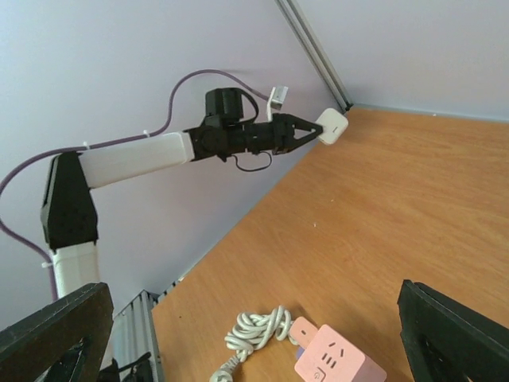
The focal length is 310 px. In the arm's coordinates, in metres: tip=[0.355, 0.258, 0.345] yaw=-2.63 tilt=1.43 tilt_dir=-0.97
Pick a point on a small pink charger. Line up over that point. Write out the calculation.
Small pink charger: pixel (331, 358)
Going straight down, the gripper lands: below the image
Error right in the image ≈ -0.069 m
Error up in the image ≈ 0.100 m
Image right, in the arm's axes = (cos(yaw), sin(yaw)) = (cos(-2.63), sin(-2.63)) = (-0.872, -0.490)
Image up, in the arm's axes = (-sin(yaw), cos(yaw)) = (0.490, -0.872)
Move = error right · image right + error up · image up = -0.069 · (-0.872, -0.490) + 0.100 · (0.490, -0.872) = (0.109, -0.053) m
New position = tip + move = (0.355, 0.258) + (0.109, -0.053) = (0.464, 0.205) m
Length of the move = √(0.109² + (-0.053)²) = 0.121 m
Lined up to begin with (within 0.02 m)? 0.121 ≥ 0.02, so no
